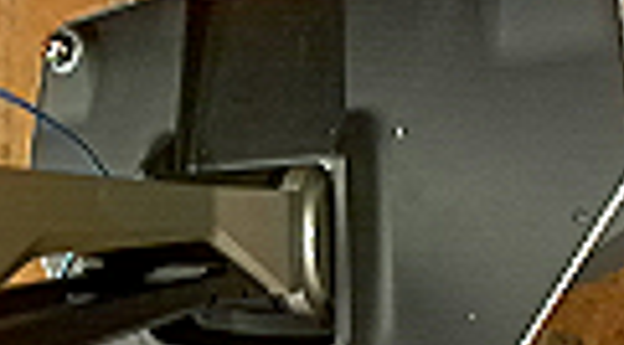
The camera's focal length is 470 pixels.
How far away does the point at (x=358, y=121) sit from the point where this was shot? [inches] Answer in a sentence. The camera sees the point at (x=358, y=121) at a depth of 17 inches.
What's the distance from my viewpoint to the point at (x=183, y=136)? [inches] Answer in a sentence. The estimated depth of the point at (x=183, y=136) from the camera is 20 inches.
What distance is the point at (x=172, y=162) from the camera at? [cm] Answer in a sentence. Along the camera's viewing axis, the point at (x=172, y=162) is 49 centimetres out.
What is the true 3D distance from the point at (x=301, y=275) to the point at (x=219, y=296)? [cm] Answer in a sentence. From the point at (x=301, y=275) to the point at (x=219, y=296) it is 8 centimetres.
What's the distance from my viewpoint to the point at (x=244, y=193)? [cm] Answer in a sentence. The point at (x=244, y=193) appears at a camera distance of 29 centimetres.
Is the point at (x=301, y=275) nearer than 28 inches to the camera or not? Yes.
